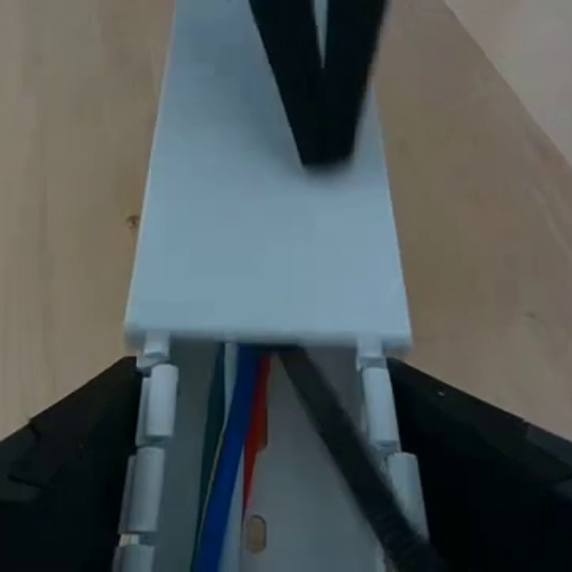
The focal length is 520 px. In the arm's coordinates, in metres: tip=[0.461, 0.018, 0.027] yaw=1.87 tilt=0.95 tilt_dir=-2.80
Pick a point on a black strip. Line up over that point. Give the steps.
Black strip: pixel (343, 453)
Where the gripper would land: (266, 380)
Error right in the picture ~ 0.012 m
Error up in the picture ~ -0.019 m
Picture right, in the arm's axes = (cos(yaw), sin(yaw)) = (cos(1.87), sin(1.87)) = (-0.295, 0.956)
Picture up, in the arm's axes = (-sin(yaw), cos(yaw)) = (-0.956, -0.295)
Move = error right * picture right + error up * picture up = 0.012 * (-0.295, 0.956) + (-0.019) * (-0.956, -0.295) = (0.015, 0.017) m
Goal = tip + move = (0.461, 0.018) + (0.015, 0.017) = (0.476, 0.035) m
Length of the move = sqrt(0.015**2 + 0.017**2) = 0.023 m
Lined up to begin with (within 0.02 m)? 0.023 >= 0.02, so no
